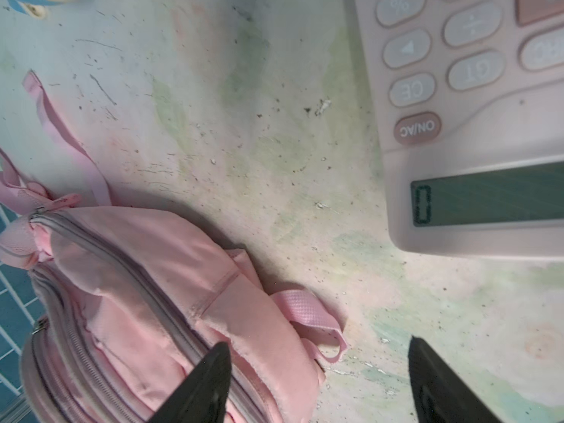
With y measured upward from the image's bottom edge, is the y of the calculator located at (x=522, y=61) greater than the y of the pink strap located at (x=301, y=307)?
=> Yes.
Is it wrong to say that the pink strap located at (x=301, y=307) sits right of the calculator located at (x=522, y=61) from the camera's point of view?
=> Yes.
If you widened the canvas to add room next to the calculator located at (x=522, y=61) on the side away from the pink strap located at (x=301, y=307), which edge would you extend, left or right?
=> Right.
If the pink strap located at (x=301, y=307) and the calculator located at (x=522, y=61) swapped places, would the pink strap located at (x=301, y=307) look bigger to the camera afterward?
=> Yes.
